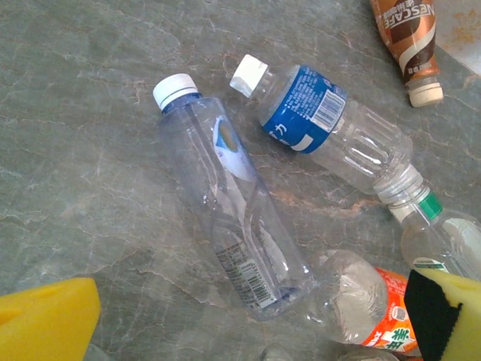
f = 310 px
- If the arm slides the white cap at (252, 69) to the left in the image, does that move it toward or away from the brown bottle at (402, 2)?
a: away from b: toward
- a
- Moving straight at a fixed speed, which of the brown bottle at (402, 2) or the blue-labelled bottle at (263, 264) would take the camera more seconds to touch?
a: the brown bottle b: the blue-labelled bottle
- a
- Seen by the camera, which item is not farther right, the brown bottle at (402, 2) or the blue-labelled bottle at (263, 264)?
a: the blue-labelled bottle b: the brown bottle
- a
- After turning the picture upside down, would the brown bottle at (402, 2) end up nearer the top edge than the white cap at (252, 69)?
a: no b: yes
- a
